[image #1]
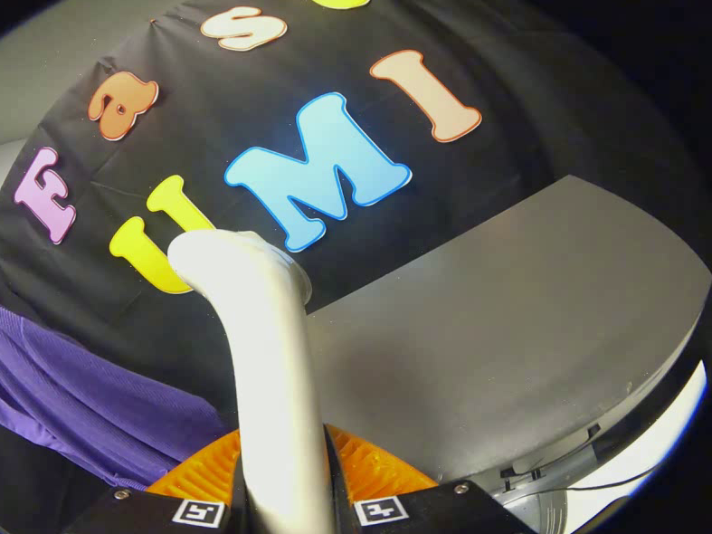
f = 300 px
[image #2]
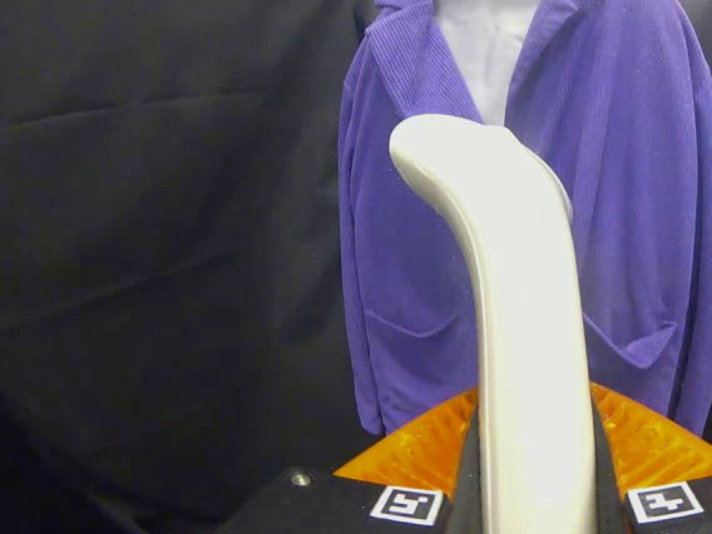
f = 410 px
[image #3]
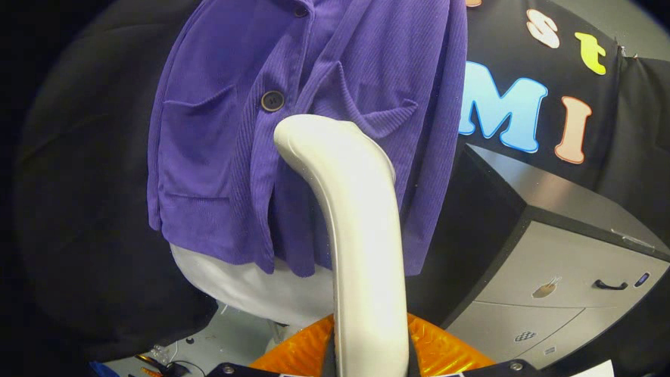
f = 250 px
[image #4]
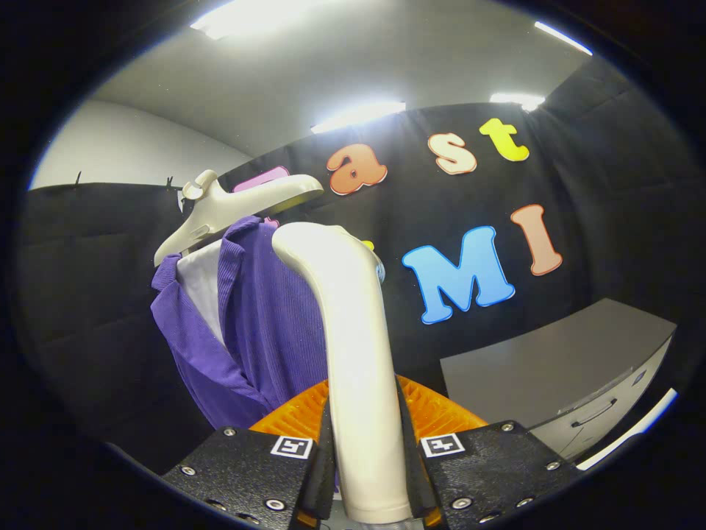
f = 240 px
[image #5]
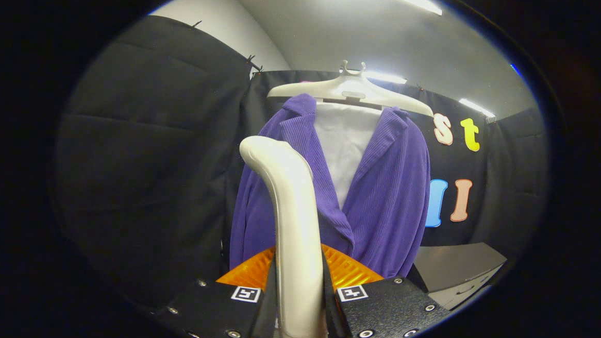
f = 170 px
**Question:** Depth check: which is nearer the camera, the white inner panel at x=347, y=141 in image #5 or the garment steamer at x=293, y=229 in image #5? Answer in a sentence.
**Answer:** For the white inner panel at x=347, y=141 in image #5 versus the garment steamer at x=293, y=229 in image #5, closer to the camera is the garment steamer.

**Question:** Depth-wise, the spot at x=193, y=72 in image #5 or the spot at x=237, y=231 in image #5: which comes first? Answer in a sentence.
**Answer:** Measured from the camera, the closer of the spot at x=193, y=72 in image #5 and the spot at x=237, y=231 in image #5 is the spot at x=237, y=231 in image #5.

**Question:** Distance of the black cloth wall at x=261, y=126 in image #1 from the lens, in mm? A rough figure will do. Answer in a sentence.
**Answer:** The z-distance from the camera to the black cloth wall at x=261, y=126 in image #1 is 587 mm.

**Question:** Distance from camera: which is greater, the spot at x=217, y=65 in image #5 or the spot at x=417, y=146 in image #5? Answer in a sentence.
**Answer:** Of the spot at x=217, y=65 in image #5 and the spot at x=417, y=146 in image #5, the more remote from the camera is the spot at x=217, y=65 in image #5.

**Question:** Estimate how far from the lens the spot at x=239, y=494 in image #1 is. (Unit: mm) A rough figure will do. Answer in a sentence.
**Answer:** Along the camera's viewing axis, the spot at x=239, y=494 in image #1 is 61 mm out.

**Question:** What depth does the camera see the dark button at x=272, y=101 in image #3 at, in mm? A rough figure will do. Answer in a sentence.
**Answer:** The dark button at x=272, y=101 in image #3 appears at a camera distance of 200 mm.

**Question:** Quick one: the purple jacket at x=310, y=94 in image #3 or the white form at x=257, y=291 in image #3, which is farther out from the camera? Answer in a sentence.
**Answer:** In terms of distance to the camera, between the white form at x=257, y=291 in image #3 and the purple jacket at x=310, y=94 in image #3 the larger belongs to the white form.

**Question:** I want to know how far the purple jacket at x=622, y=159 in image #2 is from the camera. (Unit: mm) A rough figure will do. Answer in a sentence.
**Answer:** The purple jacket at x=622, y=159 in image #2 is at a depth of 246 mm.

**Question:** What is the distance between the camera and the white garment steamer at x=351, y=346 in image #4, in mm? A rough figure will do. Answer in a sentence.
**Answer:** The white garment steamer at x=351, y=346 in image #4 is at a depth of 104 mm.

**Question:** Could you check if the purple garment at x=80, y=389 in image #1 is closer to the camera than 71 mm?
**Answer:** no

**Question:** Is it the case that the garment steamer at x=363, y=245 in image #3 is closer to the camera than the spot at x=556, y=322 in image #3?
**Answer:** yes

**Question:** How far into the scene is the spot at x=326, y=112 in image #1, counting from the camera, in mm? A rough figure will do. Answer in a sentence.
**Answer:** The spot at x=326, y=112 in image #1 sits 586 mm from the camera.

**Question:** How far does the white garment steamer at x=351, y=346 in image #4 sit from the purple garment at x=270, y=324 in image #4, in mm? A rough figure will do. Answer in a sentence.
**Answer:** From the purple garment at x=270, y=324 in image #4 to the white garment steamer at x=351, y=346 in image #4 it is 209 mm.

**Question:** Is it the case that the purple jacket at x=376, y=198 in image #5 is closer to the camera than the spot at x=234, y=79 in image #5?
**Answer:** yes

